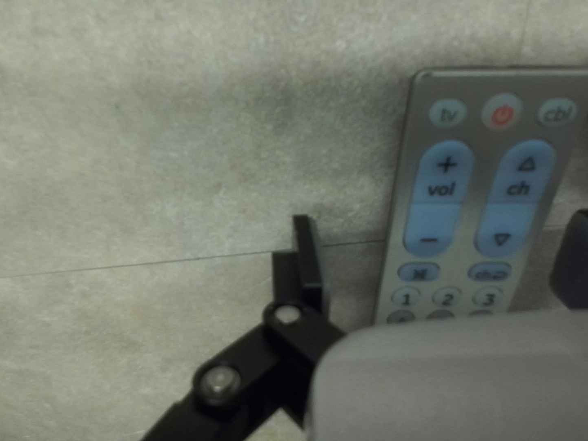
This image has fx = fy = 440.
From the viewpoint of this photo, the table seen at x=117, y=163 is 5.7 in away.
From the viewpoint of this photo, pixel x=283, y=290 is 4.7 in away.
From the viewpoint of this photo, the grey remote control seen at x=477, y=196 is 5.2 in away.
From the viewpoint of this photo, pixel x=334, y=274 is 7.1 in away.
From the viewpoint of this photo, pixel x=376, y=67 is 5.0 in away.
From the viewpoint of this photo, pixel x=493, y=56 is 4.9 in away.
